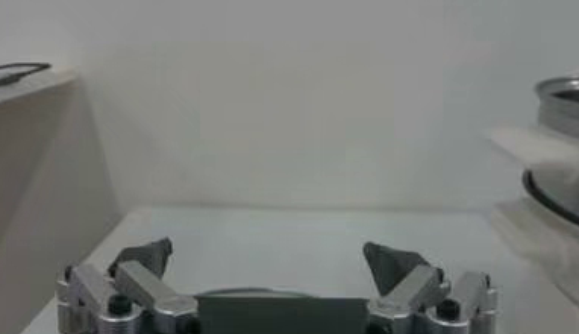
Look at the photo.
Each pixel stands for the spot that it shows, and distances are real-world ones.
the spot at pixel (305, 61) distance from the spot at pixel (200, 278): 31.9 cm
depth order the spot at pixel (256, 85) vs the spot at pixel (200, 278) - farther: The spot at pixel (256, 85)
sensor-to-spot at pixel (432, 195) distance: 71.1 cm
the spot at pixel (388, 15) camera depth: 65.8 cm
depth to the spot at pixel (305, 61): 67.4 cm
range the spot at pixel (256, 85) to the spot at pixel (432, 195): 28.5 cm
